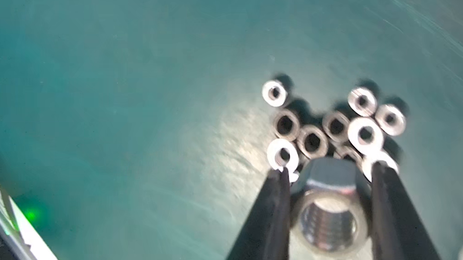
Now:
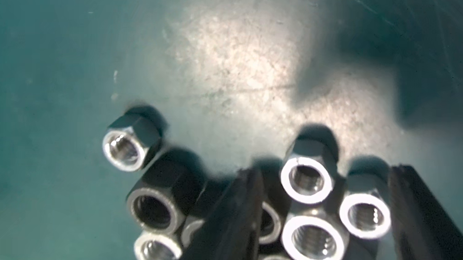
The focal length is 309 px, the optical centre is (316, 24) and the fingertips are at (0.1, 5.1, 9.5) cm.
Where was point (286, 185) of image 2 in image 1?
[353, 106]
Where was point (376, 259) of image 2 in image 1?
[397, 144]
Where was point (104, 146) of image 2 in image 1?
[263, 90]
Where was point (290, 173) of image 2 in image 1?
[357, 98]
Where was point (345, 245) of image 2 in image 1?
[383, 137]
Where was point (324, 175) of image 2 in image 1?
[372, 102]
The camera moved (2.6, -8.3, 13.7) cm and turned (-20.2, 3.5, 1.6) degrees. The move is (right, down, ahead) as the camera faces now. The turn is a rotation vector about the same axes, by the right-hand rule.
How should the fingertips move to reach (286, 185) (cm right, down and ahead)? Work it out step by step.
In image 1: (353, 106)
Lens distortion: small
With the camera's turn undone = (353, 106) rotated by (20.2, -3.5, -1.6) degrees = (334, -6)
Shift in y = -6 - 185 = -191 px
Pixels from centre = -6 - 24 = -30 px
Depth = (focal length * move down - pixels from centre * move ahead) / shift = (309 * (-8.3) - (-30) * 13.7) / (-191) = (-2564.7 - (-411)) / (-191) = -2153.7 / (-191) = 11.3 cm
Right of the camera ~ -1.1 cm
Down from the camera ~ 5.5 cm
From the fingertips = (right, down, depth) - fingertips = (-1.1, 5.5, 11.3) - (0.1, 5.1, 9.5) = (-1.2, 0.4, 1.8) cm
Is that point where the fingertips would close? maybe
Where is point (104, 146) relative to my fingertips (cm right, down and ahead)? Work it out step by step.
In image 1: (263, 90)
Lens distortion: small
With the camera's turn undone = (263, 90) rotated by (20.2, -3.5, -1.6) degrees = (244, -18)
Shift in y = -18 - 146 = -164 px
Pixels from centre = -18 - 24 = -42 px
Depth = (focal length * move down - pixels from centre * move ahead) / shift = (309 * (-8.3) - (-42) * 13.7) / (-164) = (-2564.7 - (-575.4)) / (-164) = -1989.3 / (-164) = 12.1 cm
Right of the camera ~ -8.3 cm
Down from the camera ~ 4.5 cm
From the fingertips = (right, down, depth) - fingertips = (-8.3, 4.5, 12.1) - (0.1, 5.1, 9.5) = (-8.4, -0.6, 2.6) cm
Is that point where the fingertips would close? no
